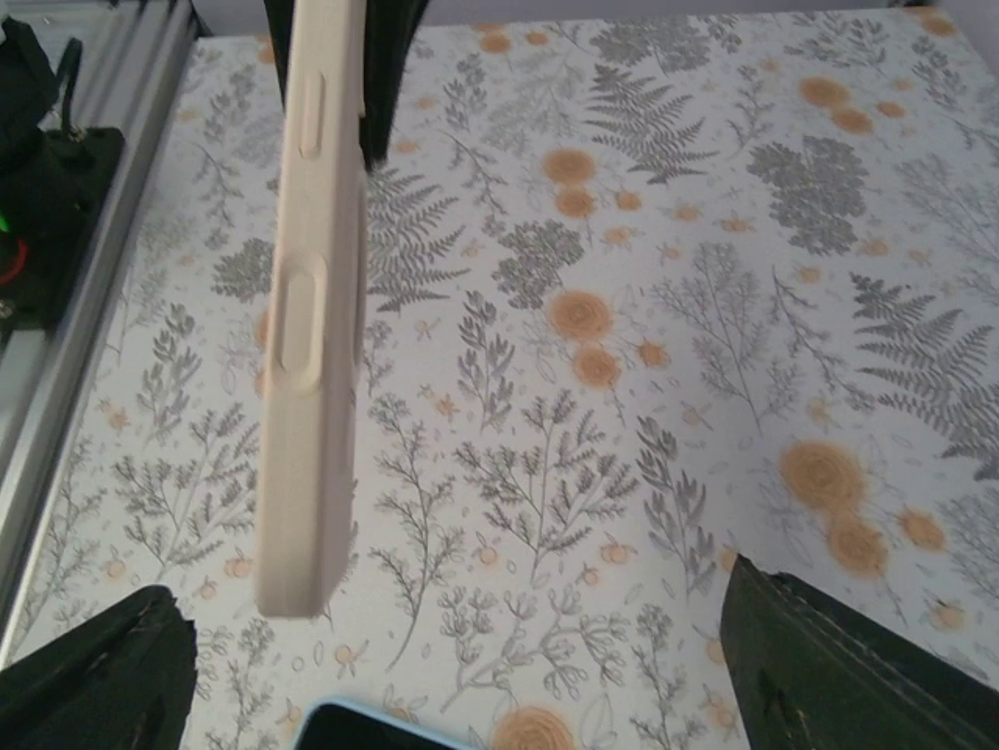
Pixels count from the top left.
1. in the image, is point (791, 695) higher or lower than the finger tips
lower
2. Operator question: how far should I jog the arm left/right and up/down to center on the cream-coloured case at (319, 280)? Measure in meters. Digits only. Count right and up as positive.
-0.028, 0.036
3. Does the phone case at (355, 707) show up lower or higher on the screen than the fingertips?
lower
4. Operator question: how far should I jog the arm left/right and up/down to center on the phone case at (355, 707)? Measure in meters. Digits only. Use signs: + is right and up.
-0.054, -0.202
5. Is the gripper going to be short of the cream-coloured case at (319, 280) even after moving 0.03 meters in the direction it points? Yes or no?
yes
